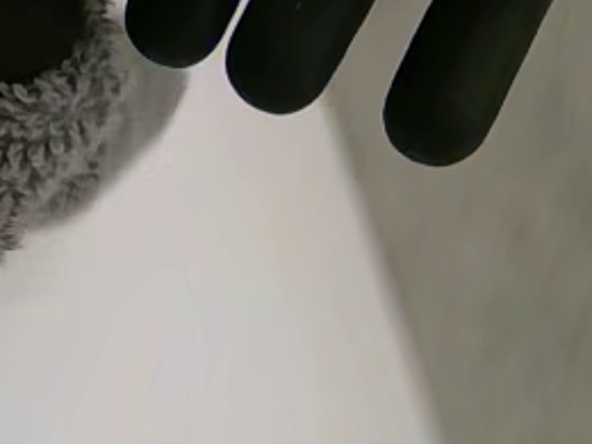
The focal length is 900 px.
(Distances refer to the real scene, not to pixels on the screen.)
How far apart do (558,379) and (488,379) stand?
0.05 m

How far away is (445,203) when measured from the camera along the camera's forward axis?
686 millimetres

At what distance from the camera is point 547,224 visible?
667mm

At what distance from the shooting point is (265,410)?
44.2cm

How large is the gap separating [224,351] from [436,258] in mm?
312

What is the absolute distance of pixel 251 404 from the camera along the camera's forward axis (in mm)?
430

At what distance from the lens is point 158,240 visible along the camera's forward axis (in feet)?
1.27

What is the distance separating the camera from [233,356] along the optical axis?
16.71 inches

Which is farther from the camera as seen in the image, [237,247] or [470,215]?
[470,215]

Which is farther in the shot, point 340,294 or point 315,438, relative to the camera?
point 340,294

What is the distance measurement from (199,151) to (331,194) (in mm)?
202

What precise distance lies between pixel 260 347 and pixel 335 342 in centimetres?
11.6

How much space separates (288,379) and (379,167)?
0.26m

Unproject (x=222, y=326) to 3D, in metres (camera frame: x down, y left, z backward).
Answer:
(0.048, 0.035, -0.422)

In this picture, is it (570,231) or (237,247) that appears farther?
(570,231)

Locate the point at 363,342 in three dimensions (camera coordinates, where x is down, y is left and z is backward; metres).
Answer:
(0.078, -0.042, -0.611)

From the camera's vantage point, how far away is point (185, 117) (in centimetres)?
44.5

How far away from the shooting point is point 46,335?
30.0 cm

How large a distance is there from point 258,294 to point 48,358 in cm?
18.0

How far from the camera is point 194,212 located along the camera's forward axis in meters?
0.43

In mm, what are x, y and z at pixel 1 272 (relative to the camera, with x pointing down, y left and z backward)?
(17, 96, -286)
